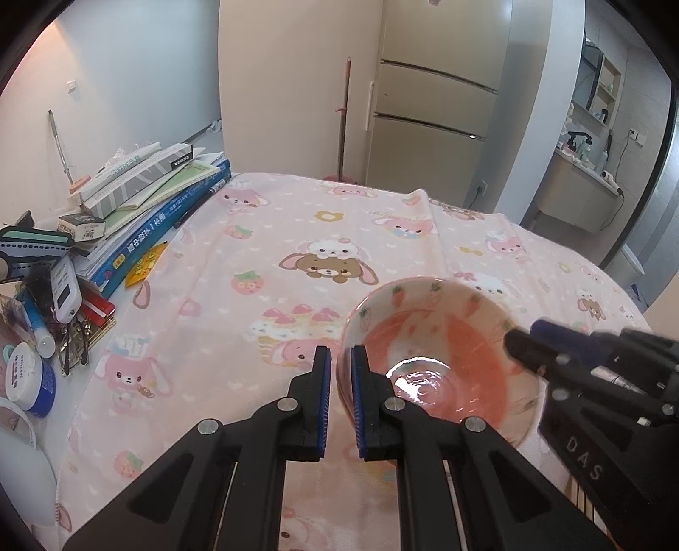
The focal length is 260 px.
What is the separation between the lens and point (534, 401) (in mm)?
105

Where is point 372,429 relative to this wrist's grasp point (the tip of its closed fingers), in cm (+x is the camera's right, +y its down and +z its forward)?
(1.1, 1.1, -5.8)

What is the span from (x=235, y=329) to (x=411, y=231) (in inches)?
9.28

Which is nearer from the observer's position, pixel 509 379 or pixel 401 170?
pixel 509 379

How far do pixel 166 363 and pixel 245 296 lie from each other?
0.307 ft

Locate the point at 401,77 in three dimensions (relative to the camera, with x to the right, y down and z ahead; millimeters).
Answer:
(245, -823, 761)

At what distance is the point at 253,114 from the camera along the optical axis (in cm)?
128.9

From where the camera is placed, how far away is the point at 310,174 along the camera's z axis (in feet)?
5.20

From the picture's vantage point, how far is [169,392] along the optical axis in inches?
6.15

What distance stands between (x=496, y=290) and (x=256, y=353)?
0.26 meters

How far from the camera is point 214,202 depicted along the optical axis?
0.31m

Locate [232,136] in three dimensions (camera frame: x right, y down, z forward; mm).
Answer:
(-696, -983, 1403)

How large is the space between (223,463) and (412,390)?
5.40 inches

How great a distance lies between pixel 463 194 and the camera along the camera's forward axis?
1.14 metres

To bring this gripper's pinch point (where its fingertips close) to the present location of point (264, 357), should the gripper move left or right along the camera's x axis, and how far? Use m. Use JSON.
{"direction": "left", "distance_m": 0.057}

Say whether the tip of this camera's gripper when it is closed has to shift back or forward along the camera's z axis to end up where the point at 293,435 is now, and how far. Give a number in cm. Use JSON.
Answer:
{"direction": "back", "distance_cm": 5.9}

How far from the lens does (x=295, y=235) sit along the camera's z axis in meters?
0.29

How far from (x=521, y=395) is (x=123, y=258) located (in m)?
0.38

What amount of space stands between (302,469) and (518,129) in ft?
5.08

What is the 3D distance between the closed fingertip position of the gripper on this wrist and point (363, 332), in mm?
24

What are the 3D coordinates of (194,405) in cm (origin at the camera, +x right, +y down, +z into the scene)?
(-10.5, 8.7, 15.3)

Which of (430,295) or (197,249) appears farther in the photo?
(197,249)

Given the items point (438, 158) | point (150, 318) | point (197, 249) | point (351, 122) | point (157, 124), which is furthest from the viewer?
point (157, 124)

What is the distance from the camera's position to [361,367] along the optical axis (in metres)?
0.11

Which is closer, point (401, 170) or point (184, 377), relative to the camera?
point (184, 377)

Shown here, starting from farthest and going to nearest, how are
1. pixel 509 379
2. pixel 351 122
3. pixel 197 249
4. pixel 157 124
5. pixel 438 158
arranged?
pixel 157 124 > pixel 351 122 > pixel 438 158 > pixel 197 249 > pixel 509 379

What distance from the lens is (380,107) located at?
872mm
